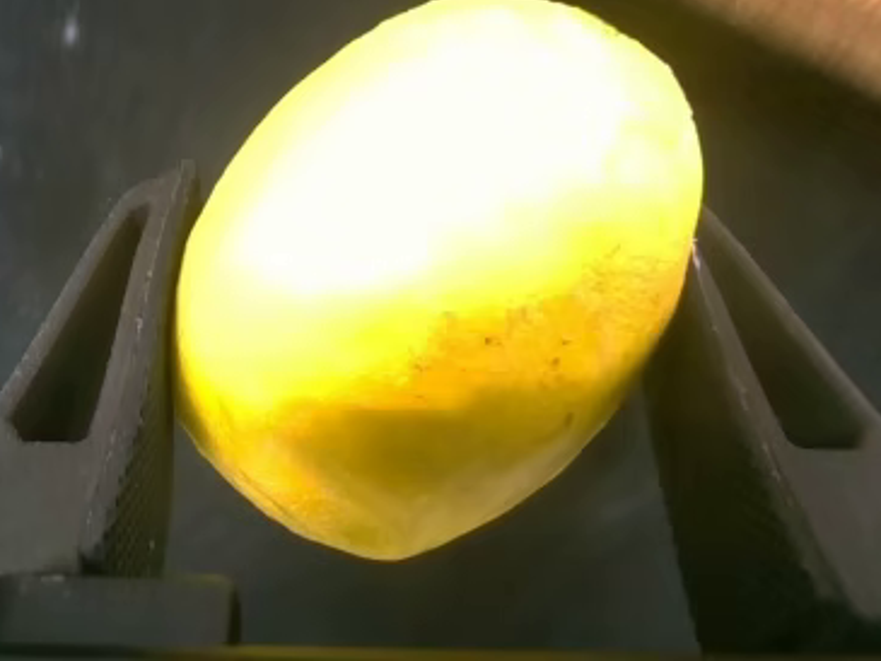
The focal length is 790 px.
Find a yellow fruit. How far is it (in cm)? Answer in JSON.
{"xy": [438, 249], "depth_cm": 8.6}
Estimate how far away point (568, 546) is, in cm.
24.5
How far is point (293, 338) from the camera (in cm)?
8.9
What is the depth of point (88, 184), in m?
0.212
